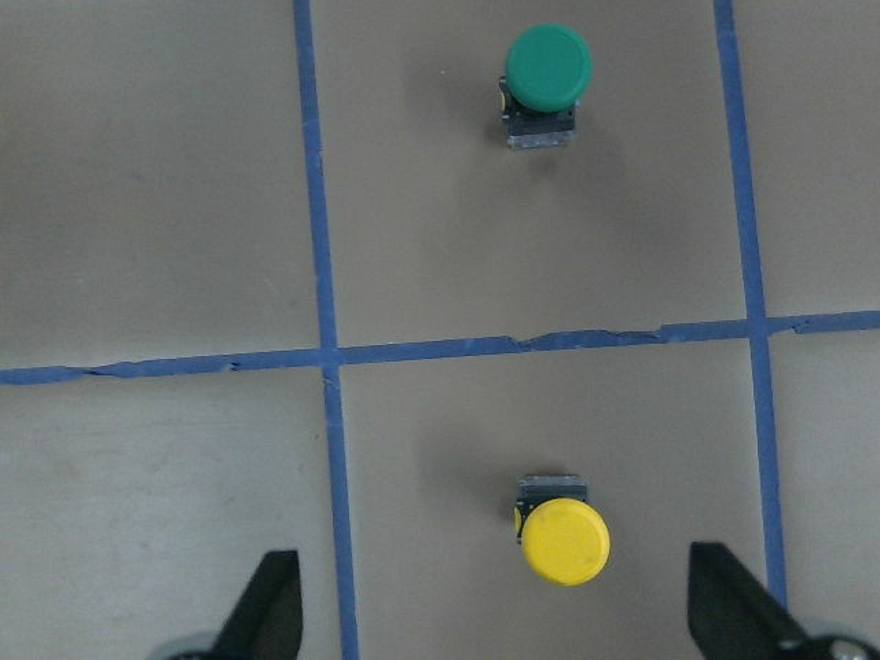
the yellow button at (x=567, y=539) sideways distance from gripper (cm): 4.2 to the right
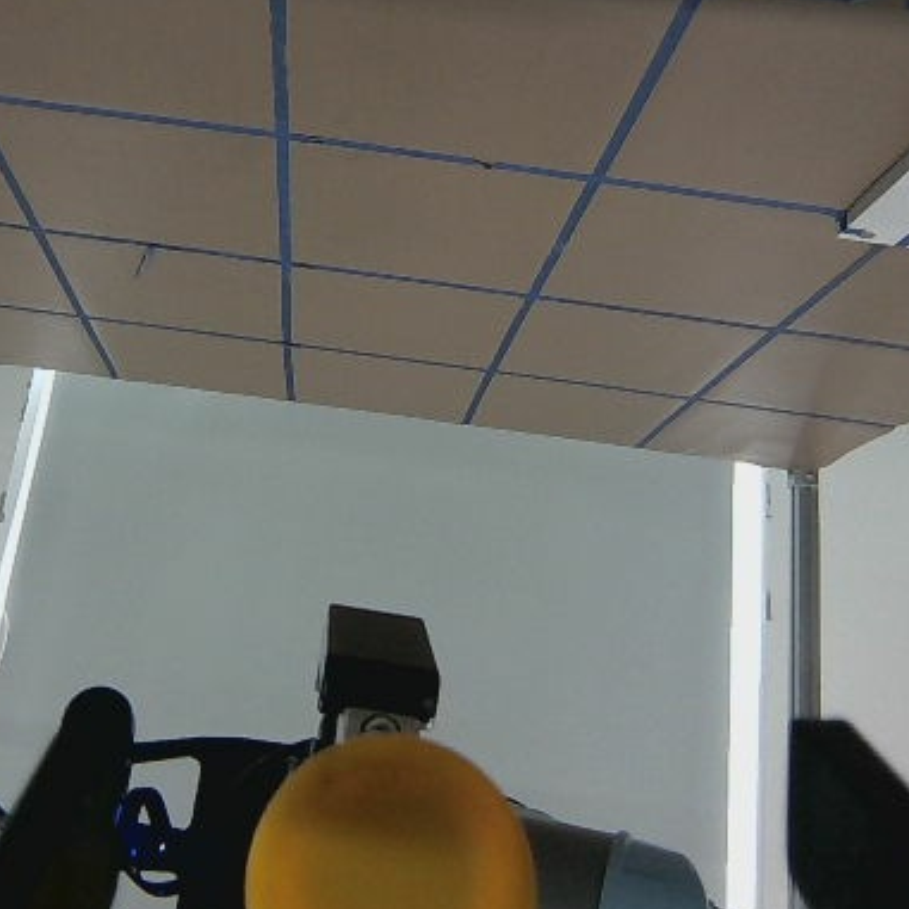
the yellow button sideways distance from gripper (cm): 0.8 to the left
